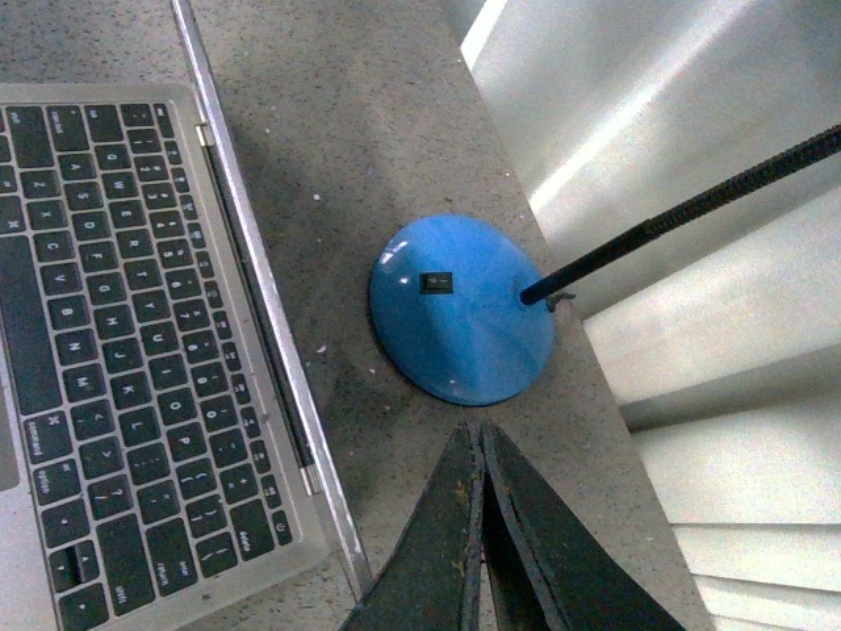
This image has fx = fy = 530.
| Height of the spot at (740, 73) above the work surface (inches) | 7.1 |
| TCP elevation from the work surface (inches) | 8.3 |
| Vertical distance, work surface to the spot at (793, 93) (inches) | 7.5 |
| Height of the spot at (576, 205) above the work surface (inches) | 1.6 |
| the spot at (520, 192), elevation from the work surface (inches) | 0.0 |
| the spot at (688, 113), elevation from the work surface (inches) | 5.8 |
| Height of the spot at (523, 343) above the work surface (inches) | 0.8 |
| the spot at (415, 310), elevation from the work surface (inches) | 0.8 |
